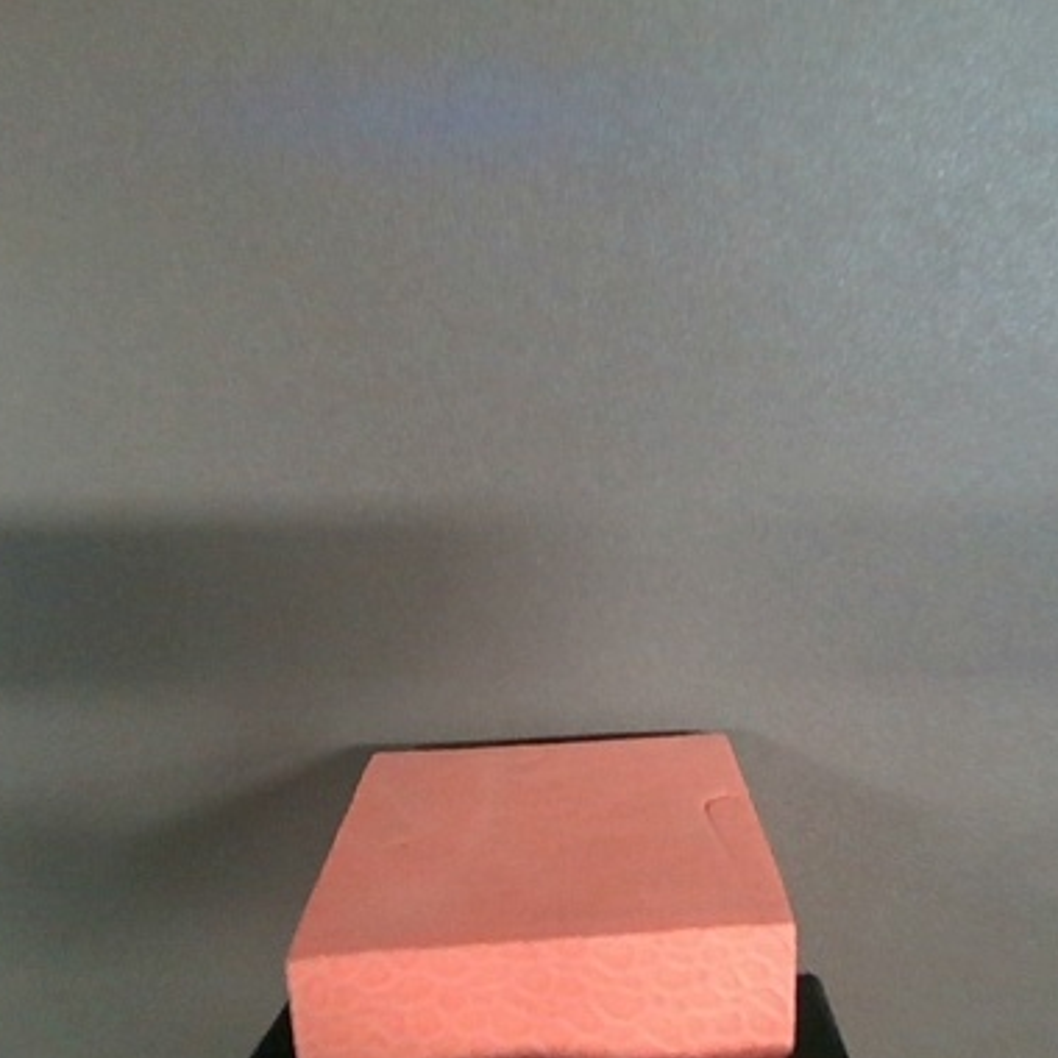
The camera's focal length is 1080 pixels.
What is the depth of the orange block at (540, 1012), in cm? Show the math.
Physical size ≈ 5.5 cm
Edges: (293, 1012), (792, 1012)
Apparent size = 792 − 293 = 499 px
Depth = focal length × physical size / apparent size = 1080 × 5.5 / 499 = 11.9 cm
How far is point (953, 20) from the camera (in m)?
0.166
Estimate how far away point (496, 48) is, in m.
0.166
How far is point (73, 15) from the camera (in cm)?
16.5
